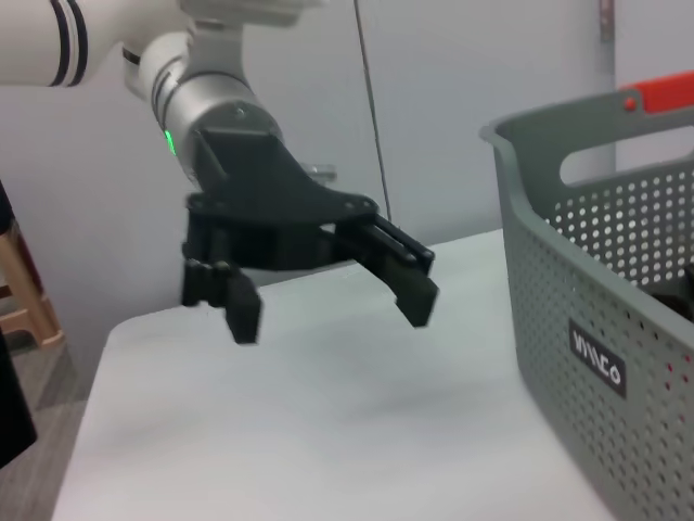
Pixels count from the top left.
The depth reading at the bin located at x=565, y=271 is 14 inches.
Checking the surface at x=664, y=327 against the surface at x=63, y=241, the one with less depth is the surface at x=664, y=327.
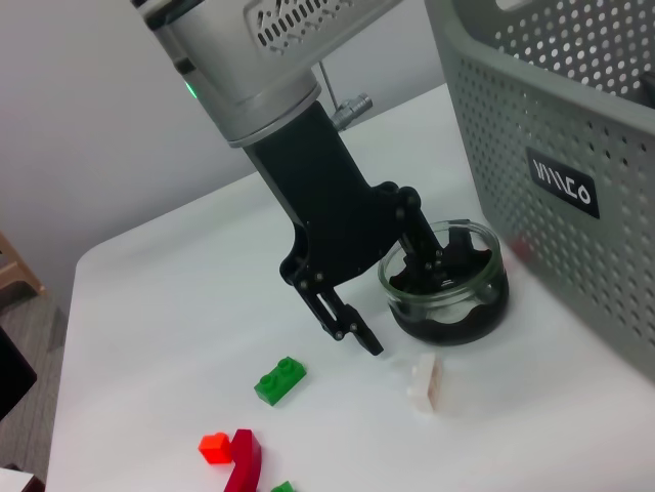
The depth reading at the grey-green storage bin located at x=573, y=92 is 10 inches.
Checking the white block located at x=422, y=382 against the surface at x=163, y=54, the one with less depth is the white block located at x=422, y=382.
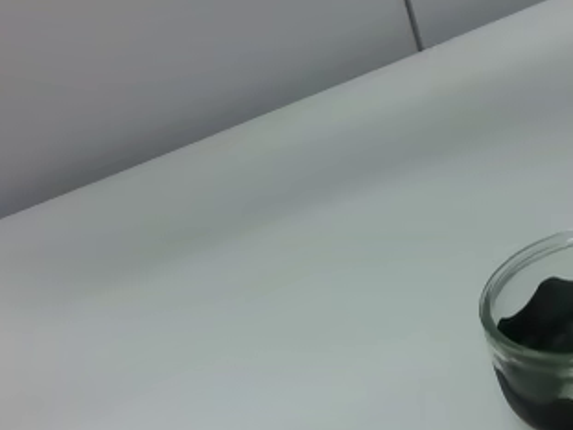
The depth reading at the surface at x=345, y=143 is 25 inches.
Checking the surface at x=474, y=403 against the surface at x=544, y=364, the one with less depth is the surface at x=544, y=364.
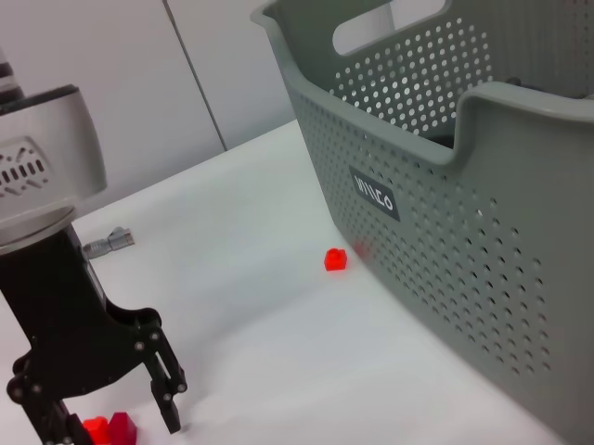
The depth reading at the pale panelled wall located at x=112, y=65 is 25 inches.
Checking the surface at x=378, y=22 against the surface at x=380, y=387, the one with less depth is the surface at x=380, y=387.
